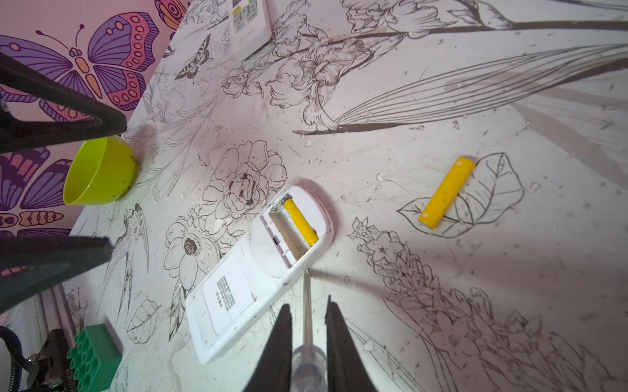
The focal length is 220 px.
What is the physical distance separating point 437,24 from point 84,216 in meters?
0.571

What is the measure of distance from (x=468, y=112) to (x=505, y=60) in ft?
0.124

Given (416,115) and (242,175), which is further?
(242,175)

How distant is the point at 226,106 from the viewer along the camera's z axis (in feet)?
0.916

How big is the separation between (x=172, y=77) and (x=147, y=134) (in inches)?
4.03

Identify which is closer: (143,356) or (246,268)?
(246,268)

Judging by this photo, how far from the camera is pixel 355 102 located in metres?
0.188

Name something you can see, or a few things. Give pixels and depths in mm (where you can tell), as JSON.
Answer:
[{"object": "green bowl", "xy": [98, 173], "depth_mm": 283}, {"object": "clear-handled screwdriver", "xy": [308, 359]}]

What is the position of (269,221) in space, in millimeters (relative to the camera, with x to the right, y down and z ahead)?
(-31, 22, 174)

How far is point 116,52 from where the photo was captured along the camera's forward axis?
1.410 feet

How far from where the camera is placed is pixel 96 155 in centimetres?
34.4

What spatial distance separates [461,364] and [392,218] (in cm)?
7.7

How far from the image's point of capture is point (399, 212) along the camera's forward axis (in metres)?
0.147

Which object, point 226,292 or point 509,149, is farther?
point 226,292

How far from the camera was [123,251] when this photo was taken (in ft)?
0.977

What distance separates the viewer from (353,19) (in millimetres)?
217

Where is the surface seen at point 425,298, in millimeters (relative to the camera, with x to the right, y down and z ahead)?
(67, 58, 127)

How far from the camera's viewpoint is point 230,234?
21.3 cm
